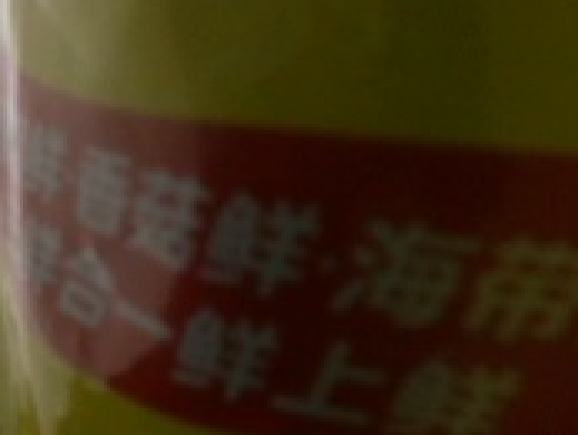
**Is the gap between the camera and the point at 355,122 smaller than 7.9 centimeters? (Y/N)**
Y.

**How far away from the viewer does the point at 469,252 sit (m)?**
0.053

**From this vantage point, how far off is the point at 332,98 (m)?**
0.050

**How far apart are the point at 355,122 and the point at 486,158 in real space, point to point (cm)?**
0.9

